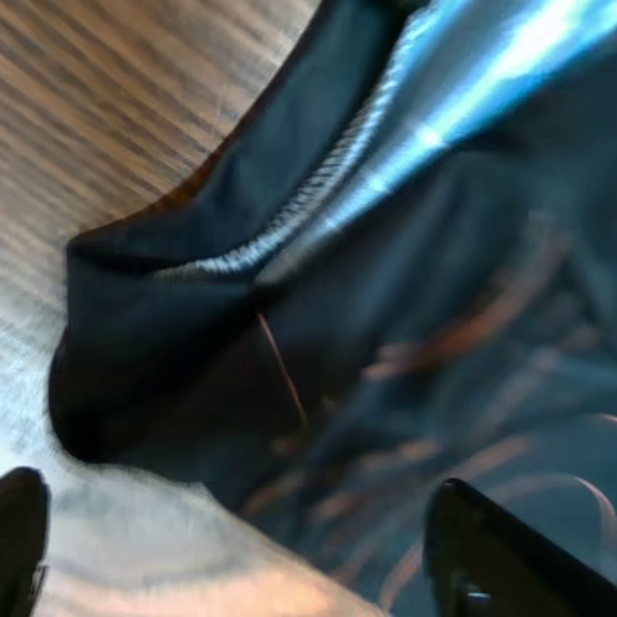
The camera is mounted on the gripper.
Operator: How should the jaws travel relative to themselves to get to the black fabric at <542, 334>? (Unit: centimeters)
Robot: right by 6.3 / up by 1.1 / forward by 3.5
